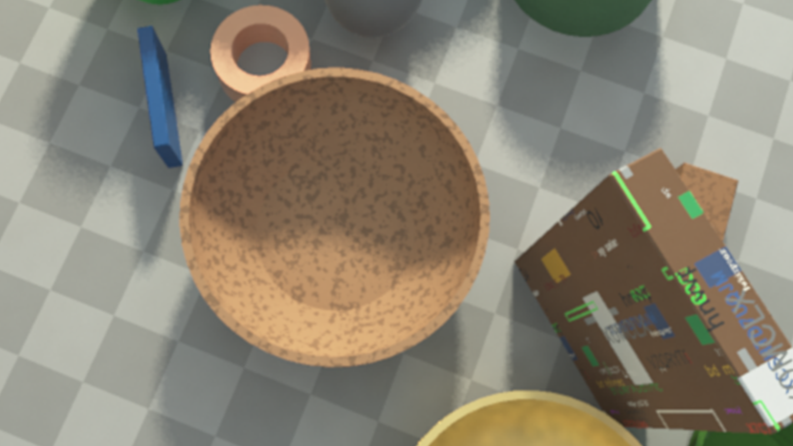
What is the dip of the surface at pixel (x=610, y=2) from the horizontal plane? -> 90°
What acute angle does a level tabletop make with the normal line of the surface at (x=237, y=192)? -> 49°
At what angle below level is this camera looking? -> 73°
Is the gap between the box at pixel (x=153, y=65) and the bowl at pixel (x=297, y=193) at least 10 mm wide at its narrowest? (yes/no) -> Yes
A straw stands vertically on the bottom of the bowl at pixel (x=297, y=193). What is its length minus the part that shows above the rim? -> 40 mm
